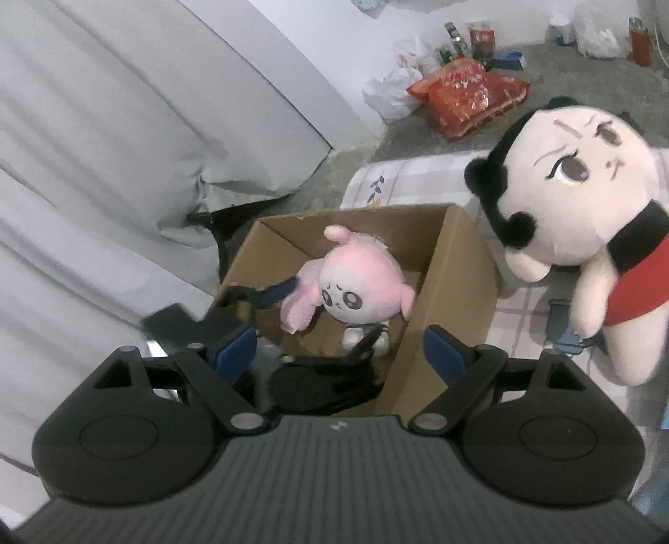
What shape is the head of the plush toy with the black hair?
Its head is rounded.
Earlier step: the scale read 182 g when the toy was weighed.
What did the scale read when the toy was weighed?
182 g
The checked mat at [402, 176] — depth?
0.490 m.
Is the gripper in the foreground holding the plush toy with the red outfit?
No, it isn't
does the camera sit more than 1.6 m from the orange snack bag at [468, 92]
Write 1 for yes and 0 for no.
0
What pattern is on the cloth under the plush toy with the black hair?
A checked pattern
